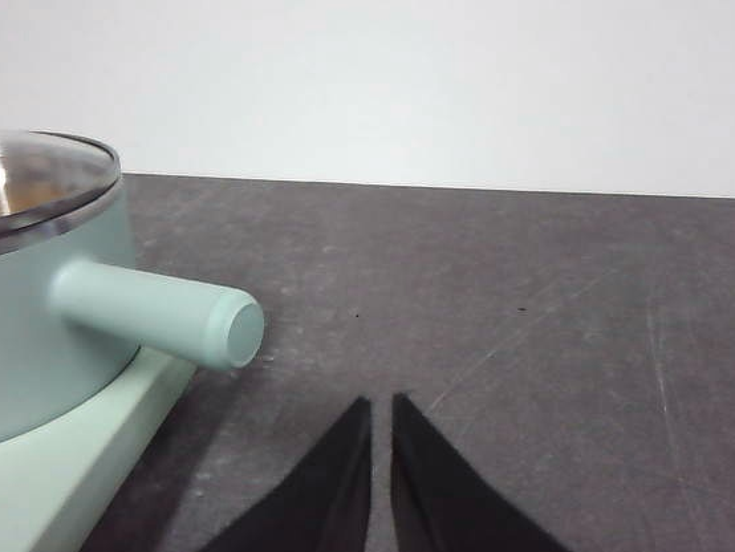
Report the point-to-point distance between the spot at pixel (499, 279) and the spot at pixel (543, 143). Report lengths in cm. Roughly is fine. Number only.
Answer: 26
Report the point-to-point distance between the spot at pixel (394, 308) and the spot at pixel (453, 104). Report lengths in cm. Roughly is fine. Number only.
Answer: 33
Report the point-to-point distance between the spot at pixel (64, 474) and the spot at pixel (628, 307). Report lengths in cm. Roughly is fine. Number only.
Answer: 40
Give me the range from the camera to the spot at pixel (453, 104). Report lengths in cm. Roughly is fine. Number only.
Answer: 69
Compare the depth of the spot at pixel (628, 307) and the spot at pixel (543, 143); which is closer to the camera?
Answer: spot at pixel (628, 307)
Say the depth of the spot at pixel (64, 474). Report lengths in cm. Roughly is fine. Number only.
Answer: 23
What's the depth of the spot at pixel (499, 279) in this frame? Report lengths in cm. Roughly is fine. Number only.
Answer: 51
What distance separates the spot at pixel (394, 308) from the camera? Report lengths in cm. Roughly is fine. Number only.
Answer: 46
